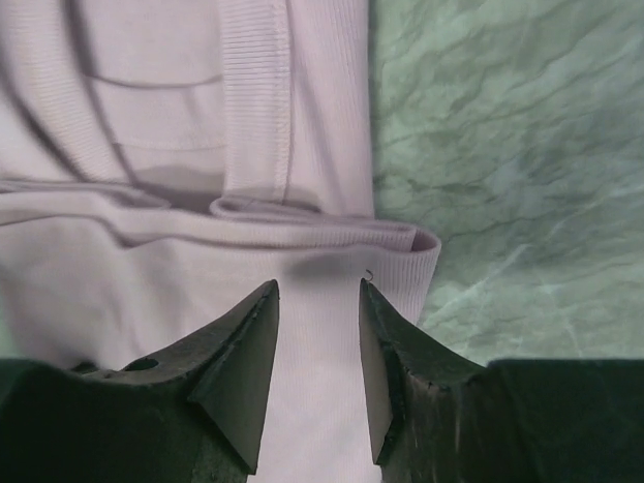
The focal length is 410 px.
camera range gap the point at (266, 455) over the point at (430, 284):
5.5 centimeters.
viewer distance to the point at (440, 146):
15.1 centimeters.
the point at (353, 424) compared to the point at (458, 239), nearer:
The point at (458, 239).
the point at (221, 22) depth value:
14.4 centimeters.
